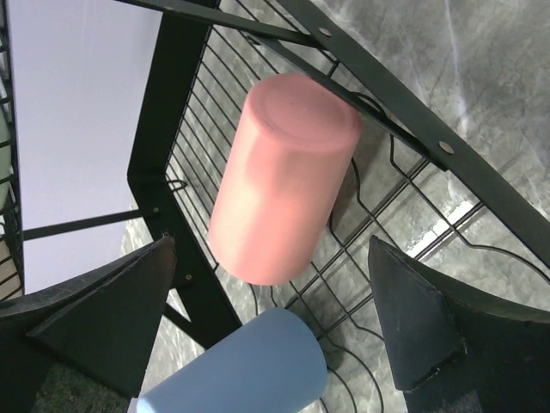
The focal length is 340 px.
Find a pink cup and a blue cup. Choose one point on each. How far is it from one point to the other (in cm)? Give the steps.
Pink cup: pixel (298, 132), depth ≈ 15.9 cm
Blue cup: pixel (266, 367), depth ≈ 24.5 cm
Difference across the image ≈ 15.4 cm
Depth difference = 24.5 - 15.9 = 8.6 cm
Distance = √(difference across the image² + depth difference²) = √(15.4² + 8.6²) = 17.6 cm
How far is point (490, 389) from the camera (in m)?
0.063
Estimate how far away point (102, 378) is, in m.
0.093
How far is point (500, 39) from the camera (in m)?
0.175
